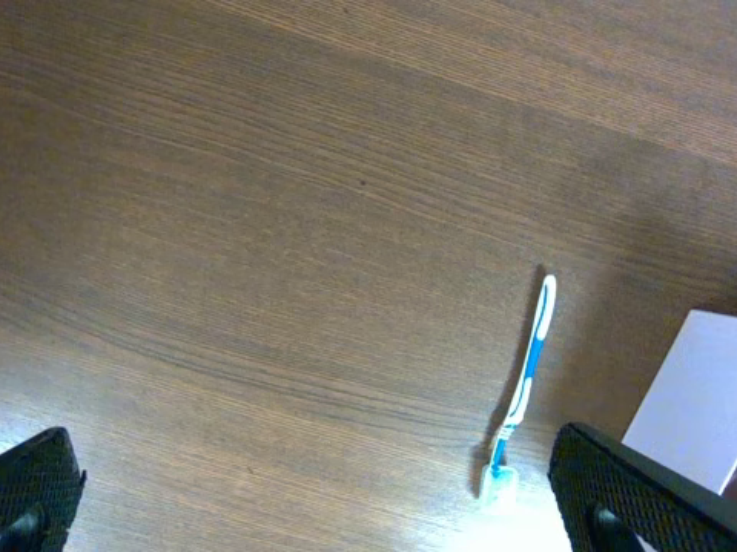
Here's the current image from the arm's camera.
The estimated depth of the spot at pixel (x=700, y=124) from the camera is 40.6 centimeters.
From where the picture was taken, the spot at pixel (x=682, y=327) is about 41.1 centimeters away.
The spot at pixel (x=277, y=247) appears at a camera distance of 37.6 centimeters.
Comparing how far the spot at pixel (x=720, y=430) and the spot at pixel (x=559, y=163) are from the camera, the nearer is the spot at pixel (x=720, y=430).
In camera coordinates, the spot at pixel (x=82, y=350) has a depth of 36.4 centimeters.
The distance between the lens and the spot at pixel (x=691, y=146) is 40.6 centimeters.
